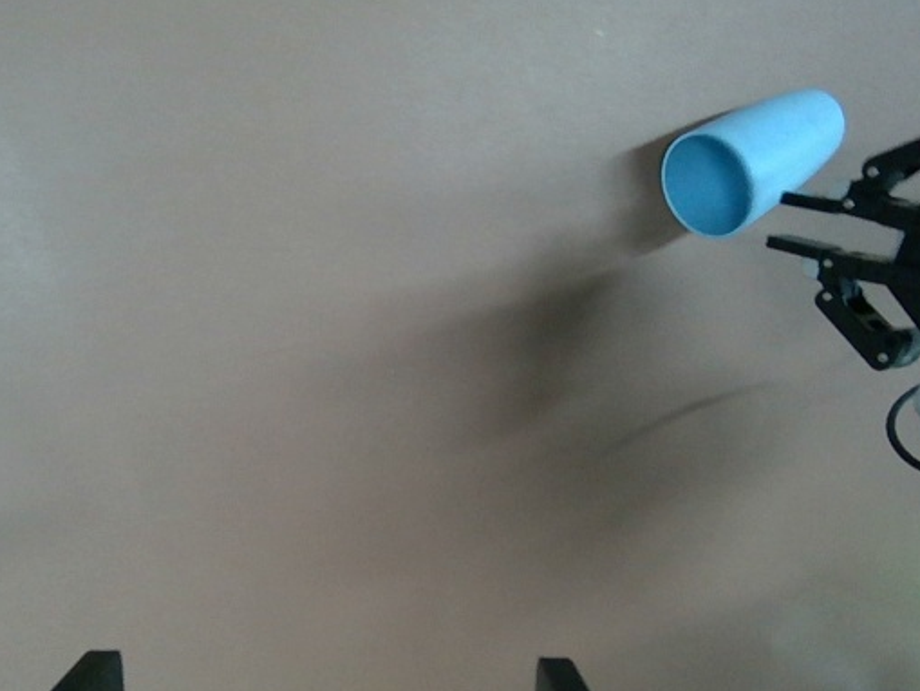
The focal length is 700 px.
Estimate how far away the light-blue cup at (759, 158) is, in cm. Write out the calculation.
Real size ≈ 12.9 cm
Endpoints: (670, 203), (842, 117)
Size in pixels = √((842 − 670)² + (203 − 117)²) = 192 px
Depth = focal length × real size ÷ size in pixels = 700 × 12.9 ÷ 192 = 47.0 cm
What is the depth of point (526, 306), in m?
0.528
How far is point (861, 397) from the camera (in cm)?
61.3
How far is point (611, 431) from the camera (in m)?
0.574
